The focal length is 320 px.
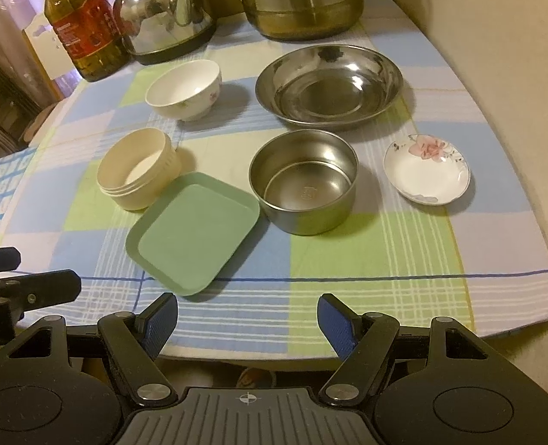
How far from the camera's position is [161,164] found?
37.9 cm

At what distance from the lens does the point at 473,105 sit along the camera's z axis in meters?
0.393

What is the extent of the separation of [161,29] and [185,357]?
0.649m

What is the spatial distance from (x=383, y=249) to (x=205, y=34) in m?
0.623

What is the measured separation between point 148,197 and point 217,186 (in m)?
0.093

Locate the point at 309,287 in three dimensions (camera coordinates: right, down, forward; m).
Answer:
(0.035, 0.063, 0.305)

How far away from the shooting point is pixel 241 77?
20.96 inches

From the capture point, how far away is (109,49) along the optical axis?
0.633 m

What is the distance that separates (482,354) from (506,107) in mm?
407

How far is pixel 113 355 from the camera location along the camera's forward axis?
0.066 metres

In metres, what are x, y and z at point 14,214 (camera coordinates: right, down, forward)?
(-0.496, -0.015, 0.470)

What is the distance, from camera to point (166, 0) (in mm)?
535

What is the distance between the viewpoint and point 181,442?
0.137 ft

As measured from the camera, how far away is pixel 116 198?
38.0 centimetres

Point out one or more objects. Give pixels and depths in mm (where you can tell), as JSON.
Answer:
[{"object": "green square plate", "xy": [193, 231], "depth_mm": 364}, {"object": "oil bottle", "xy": [85, 31], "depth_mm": 563}, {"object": "table", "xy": [506, 252], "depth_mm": 275}, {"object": "kettle", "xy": [167, 20], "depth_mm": 568}, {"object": "white bowl", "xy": [184, 90]}, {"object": "cream ribbed bowl", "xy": [139, 169]}]

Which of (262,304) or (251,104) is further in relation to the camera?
(251,104)

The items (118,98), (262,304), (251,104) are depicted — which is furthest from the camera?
(118,98)

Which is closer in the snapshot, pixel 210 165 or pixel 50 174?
pixel 210 165
